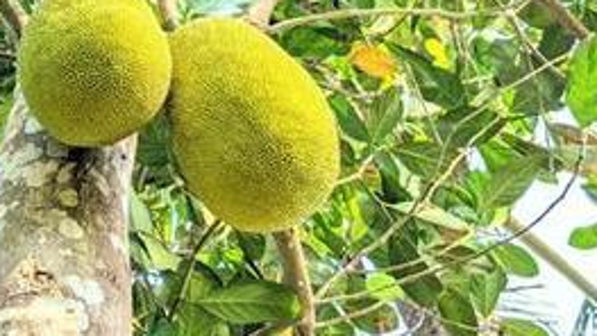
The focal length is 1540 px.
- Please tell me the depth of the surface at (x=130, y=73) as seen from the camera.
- 7.8 feet
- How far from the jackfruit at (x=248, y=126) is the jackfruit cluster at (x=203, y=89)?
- 0.3 feet
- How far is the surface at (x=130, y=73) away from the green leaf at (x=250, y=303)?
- 2.0 feet
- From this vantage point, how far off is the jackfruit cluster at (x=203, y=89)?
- 8.1 feet
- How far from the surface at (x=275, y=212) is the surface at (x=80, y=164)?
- 1.0 feet
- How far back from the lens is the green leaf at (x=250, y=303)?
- 9.0 feet
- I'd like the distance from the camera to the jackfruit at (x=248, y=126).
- 7.9 feet
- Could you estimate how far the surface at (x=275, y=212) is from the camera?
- 8.0 feet
